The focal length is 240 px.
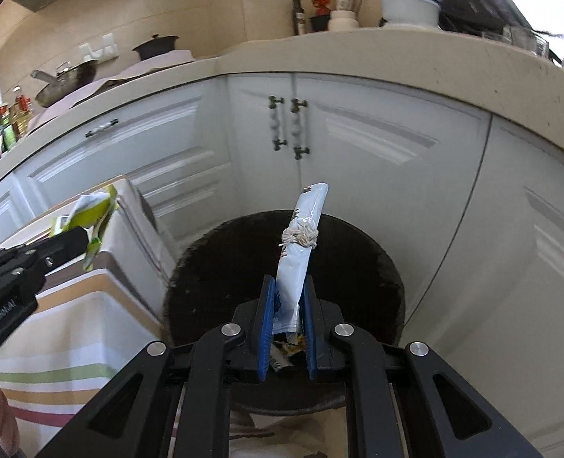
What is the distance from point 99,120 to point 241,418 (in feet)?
2.78

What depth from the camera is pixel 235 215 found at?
983 mm

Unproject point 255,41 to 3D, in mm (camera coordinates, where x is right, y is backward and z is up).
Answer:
(-101, -665, 662)

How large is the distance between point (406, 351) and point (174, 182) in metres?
0.85

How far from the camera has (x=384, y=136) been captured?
274 millimetres

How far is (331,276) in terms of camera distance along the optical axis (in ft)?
1.17

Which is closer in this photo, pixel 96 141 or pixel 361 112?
pixel 361 112

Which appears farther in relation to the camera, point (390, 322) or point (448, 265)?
point (448, 265)

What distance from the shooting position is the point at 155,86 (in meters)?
0.55

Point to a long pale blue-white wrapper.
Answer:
(299, 253)

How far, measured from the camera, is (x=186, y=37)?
34.59 inches

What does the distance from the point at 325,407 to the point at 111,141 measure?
816 mm

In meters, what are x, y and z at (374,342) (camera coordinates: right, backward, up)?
(0.029, -0.068, -0.037)

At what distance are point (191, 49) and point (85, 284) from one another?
1267mm

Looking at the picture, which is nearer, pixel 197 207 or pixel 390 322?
pixel 390 322

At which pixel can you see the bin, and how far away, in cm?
(225,261), 34.9 cm

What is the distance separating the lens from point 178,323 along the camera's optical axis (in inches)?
9.93

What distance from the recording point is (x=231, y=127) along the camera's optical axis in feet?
2.51

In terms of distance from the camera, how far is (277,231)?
0.36 metres
